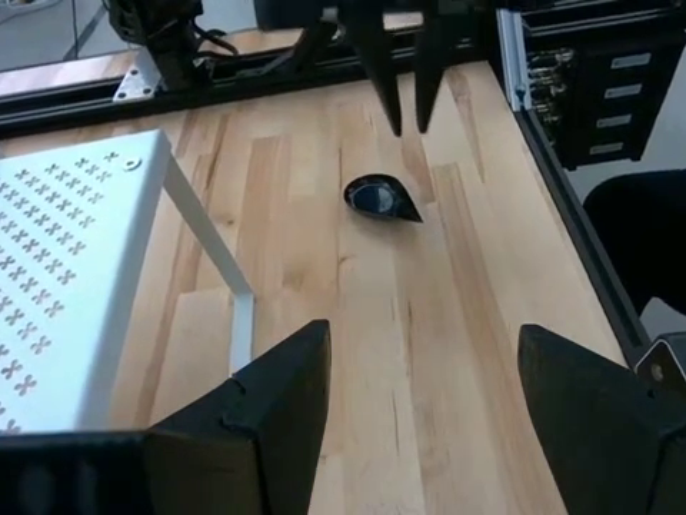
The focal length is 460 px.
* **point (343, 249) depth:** 0.386 metres.
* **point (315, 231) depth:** 0.406 metres.
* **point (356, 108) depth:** 0.513 metres.
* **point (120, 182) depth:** 0.236 metres.
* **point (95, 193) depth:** 0.234 metres.
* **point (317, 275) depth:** 0.374 metres.
